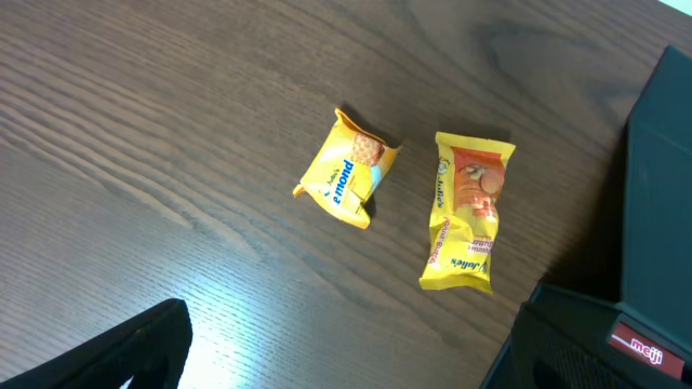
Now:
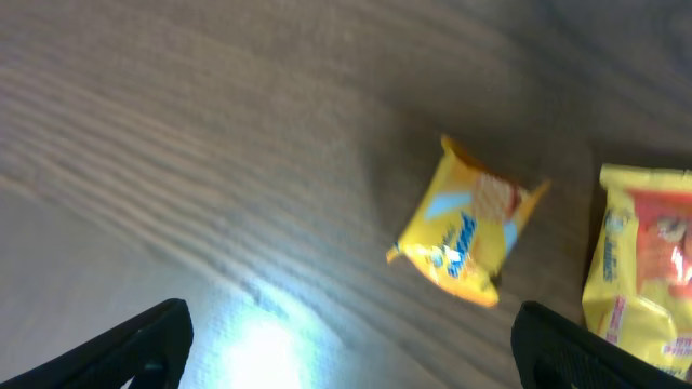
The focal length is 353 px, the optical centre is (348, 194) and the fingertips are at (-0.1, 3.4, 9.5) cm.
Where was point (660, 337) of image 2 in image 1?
[465, 240]
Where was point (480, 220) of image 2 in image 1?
[356, 164]
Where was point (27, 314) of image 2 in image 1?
out of view
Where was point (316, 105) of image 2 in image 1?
[246, 80]
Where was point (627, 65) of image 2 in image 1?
[464, 67]
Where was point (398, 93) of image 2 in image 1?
[307, 75]
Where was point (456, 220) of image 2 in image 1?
[340, 164]
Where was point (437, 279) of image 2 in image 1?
[326, 207]
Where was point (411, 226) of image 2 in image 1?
[310, 169]
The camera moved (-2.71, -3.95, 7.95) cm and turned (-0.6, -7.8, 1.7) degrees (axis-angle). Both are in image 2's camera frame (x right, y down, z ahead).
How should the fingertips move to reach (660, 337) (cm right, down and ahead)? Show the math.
Same point in image 1: (465, 240)
Lens distortion: small
With the camera's turn undone = (465, 240) rotated by (0.6, 7.8, -1.7) degrees = (522, 234)
Disparity in x = 522 - 660 = -138 px
Pixels from centre = 522 - 348 = 174 px
Depth = (focal length * move right - pixels from centre * move ahead) / disparity = (353 * (-2.71) - 174 * 7.95) / (-138) = (-956.63 - 1383.3) / (-138) = -2339.93 / (-138) = 17.0 cm
Right of the camera ~ 15.2 cm
Down from the camera ~ 7.0 cm
Offset = (right, down, depth) - fingertips = (15.2, 7.0, 17.0) - (-0.1, 3.4, 9.5) = (15.3, 3.6, 7.5) cm
Is that point where the fingertips would close? no
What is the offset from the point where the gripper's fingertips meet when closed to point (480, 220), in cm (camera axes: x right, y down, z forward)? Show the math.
Same point in image 1: (356, 164)
Lens distortion: small
With the camera's turn undone = (356, 164) rotated by (0.6, 7.8, -1.7) degrees = (404, 159)
Disparity in x = 404 - 480 = -76 px
Pixels from centre = 404 - 348 = 56 px
Depth = (focal length * move right - pixels from centre * move ahead) / disparity = (353 * (-2.71) - 56 * 7.95) / (-76) = (-956.63 - 445.2) / (-76) = -1401.83 / (-76) = 18.4 cm
Right of the camera = (x - centre x) * depth / focal length = (480 - 348) * 18.4 / 353 = 6.9 cm
Down from the camera = (y - centre y) * depth / focal length = (220 - 194) * 18.4 / 353 = 1.4 cm
Offset = (right, down, depth) - fingertips = (6.9, 1.4, 18.4) - (-0.1, 3.4, 9.5) = (7.0, -2.0, 8.9) cm
Is that point where the fingertips would close? no
